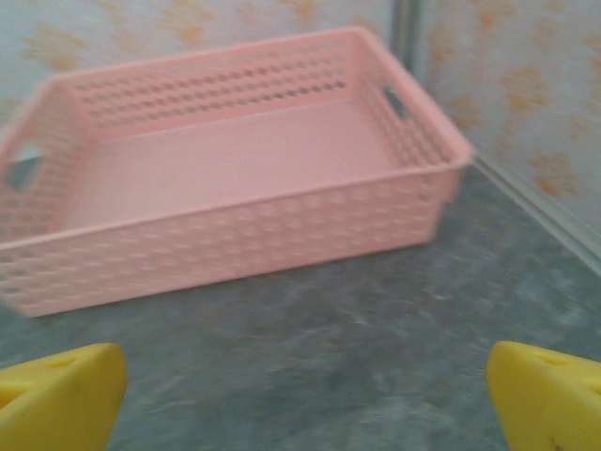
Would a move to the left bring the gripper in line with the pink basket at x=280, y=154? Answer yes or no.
yes

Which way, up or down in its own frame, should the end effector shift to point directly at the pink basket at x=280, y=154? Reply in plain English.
You'd move down.

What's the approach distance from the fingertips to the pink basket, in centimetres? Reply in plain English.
Roughly 29.6 centimetres ahead of the tips.

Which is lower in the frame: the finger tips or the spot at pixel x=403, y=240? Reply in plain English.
In the frame, the finger tips appear lower than the spot at pixel x=403, y=240.

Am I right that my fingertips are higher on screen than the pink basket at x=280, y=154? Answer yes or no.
No.

